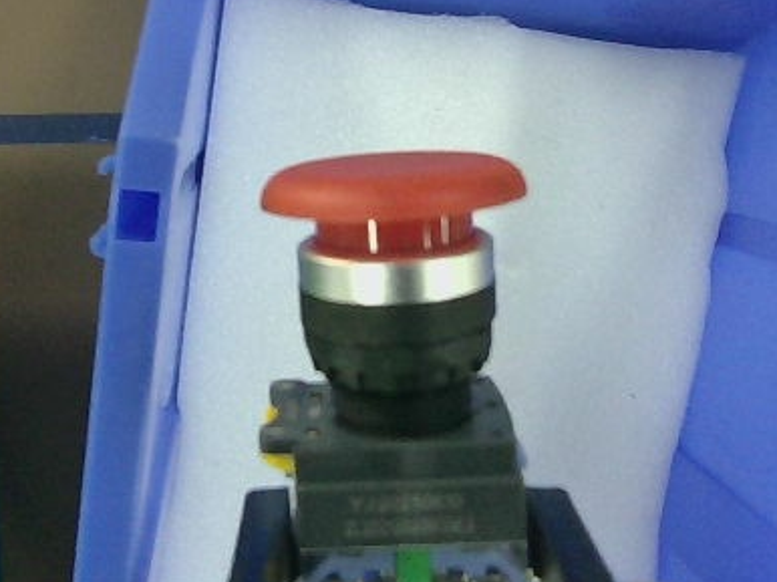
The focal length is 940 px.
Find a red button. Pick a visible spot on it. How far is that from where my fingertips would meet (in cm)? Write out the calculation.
Where the fingertips would meet: at (405, 542), depth ~ 16.0 cm
Red button: at (387, 204), depth ~ 13.0 cm
Forward = object depth - fingertip depth = 13.0 - 16.0 = -3.0 cm
Right of the fingertips ~ -0.5 cm
Down from the fingertips ~ -5.8 cm
Straight-line distance = sqrt(forward**2 + right**2 + down**2) = sqrt((-3.0)**2 + (-0.5)**2 + (-5.8)**2) = 6.5 cm
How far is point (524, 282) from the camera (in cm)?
31.3
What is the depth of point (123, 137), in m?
0.185
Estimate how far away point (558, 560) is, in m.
0.124
